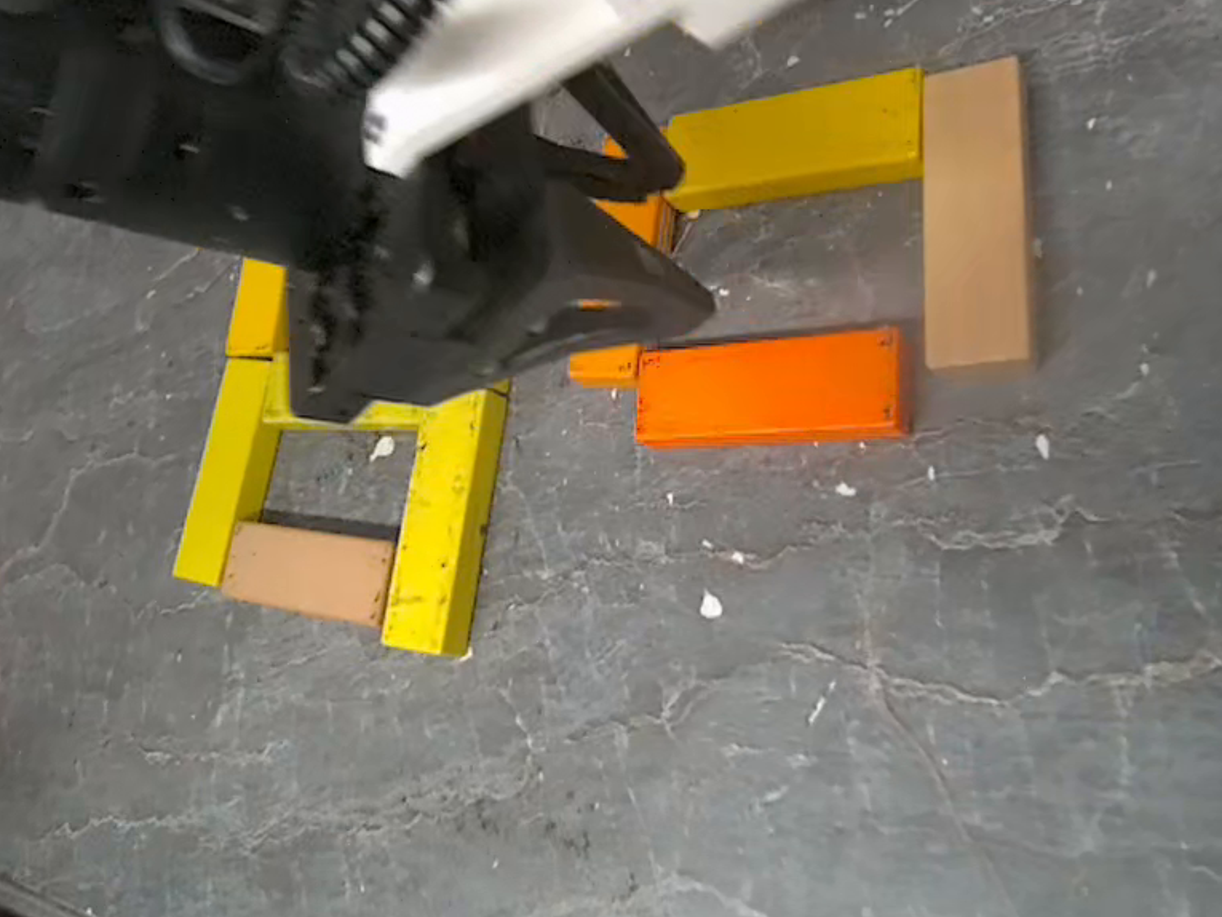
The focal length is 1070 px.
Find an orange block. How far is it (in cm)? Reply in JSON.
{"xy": [793, 385], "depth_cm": 33.1}
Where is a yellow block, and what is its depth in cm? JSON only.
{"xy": [813, 139], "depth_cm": 34.9}
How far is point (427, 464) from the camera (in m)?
0.397
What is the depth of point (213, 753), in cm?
43.2
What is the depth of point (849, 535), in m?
0.324
